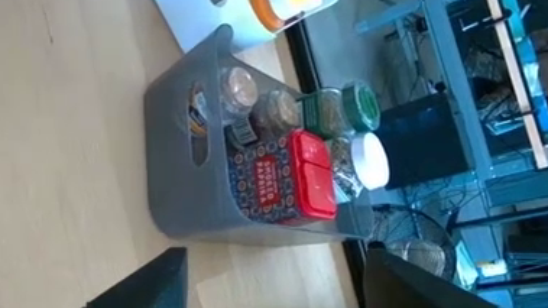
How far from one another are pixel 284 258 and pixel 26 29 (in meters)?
0.286

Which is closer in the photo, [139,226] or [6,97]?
[6,97]

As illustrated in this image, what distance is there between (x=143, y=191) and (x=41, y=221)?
81mm

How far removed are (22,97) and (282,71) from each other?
314mm

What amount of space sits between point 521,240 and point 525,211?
1.091 feet

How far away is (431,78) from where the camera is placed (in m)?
3.351

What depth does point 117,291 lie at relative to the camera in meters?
0.078

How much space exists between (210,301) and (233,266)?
4.1 cm

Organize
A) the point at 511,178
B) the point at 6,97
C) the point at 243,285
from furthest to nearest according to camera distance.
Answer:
1. the point at 511,178
2. the point at 243,285
3. the point at 6,97

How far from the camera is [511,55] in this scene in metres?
2.779

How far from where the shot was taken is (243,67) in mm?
366

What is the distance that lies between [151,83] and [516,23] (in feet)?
9.779

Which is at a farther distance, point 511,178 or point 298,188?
point 511,178

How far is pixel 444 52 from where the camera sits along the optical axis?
303.7cm

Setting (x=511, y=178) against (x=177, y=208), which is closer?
(x=177, y=208)

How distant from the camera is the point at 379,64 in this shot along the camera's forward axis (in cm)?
336.3

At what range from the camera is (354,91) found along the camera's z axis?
40.4 cm

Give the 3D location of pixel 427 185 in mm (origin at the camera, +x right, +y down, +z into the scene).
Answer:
(931, 199, 2948)

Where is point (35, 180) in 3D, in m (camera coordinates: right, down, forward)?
(-0.139, 0.015, 0.263)

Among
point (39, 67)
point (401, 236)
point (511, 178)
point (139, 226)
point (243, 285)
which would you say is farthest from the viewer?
point (511, 178)

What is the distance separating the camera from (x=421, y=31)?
337.5cm

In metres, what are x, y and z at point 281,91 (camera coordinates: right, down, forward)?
(0.005, -0.052, 0.402)

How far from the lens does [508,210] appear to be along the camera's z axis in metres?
3.341
